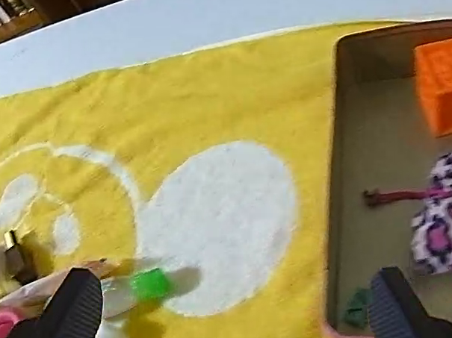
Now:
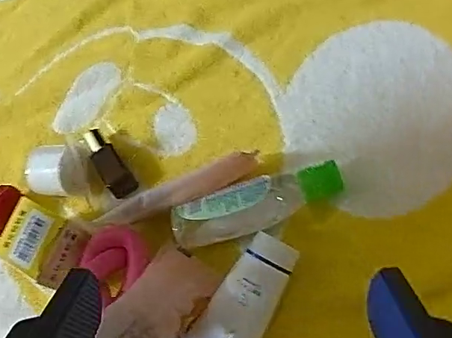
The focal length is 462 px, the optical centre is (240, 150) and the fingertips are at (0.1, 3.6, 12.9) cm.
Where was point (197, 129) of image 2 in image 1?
[81, 234]
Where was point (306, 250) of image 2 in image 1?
[135, 336]
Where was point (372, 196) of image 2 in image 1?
[192, 297]
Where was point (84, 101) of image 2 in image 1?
[10, 205]
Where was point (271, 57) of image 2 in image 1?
[141, 176]
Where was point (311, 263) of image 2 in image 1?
out of view
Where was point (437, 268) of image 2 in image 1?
out of view
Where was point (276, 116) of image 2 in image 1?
[135, 227]
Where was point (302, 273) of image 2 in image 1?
out of view
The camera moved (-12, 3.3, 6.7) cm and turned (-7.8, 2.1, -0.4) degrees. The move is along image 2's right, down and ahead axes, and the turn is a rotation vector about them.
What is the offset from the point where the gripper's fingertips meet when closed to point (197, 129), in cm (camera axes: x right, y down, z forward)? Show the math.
Match in image 1: (81, 234)
Lens distortion: too large to triangulate
Depth ~ 29.8 cm
Right of the camera = (x - centre x) * depth / focal length = (197 - 240) * 29.8 / 462 = -2.8 cm
Down from the camera = (y - centre y) * depth / focal length = (129 - 150) * 29.8 / 462 = -1.4 cm
Offset = (right, down, depth) - fingertips = (-2.8, -1.4, 29.8) - (0.1, 3.6, 12.9) = (-2.9, -5.0, 16.9) cm
Would closing now pinch that exact spot? no
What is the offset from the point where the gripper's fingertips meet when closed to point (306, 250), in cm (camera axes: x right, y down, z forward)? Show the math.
Match in image 1: (135, 336)
Lens distortion: significant, but it mostly cancels in the depth
Corrected for the turn = (135, 336) rotated by (7.8, -2.1, 0.4) degrees = (121, 267)
Shift in x = 121 - 306 = -185 px
Pixels from centre = 121 - 240 = -119 px
Depth = (focal length * move right - pixels from centre * move ahead) / shift = (462 * (-12) - (-119) * 6.7) / (-185) = (-5544 - (-797.3)) / (-185) = -4746.7 / (-185) = 25.7 cm
Right of the camera ~ 3.8 cm
Down from the camera ~ 5.7 cm
Offset = (right, down, depth) - fingertips = (3.8, 5.7, 25.7) - (0.1, 3.6, 12.9) = (3.7, 2.1, 12.8) cm
Would closing now pinch that exact spot? no
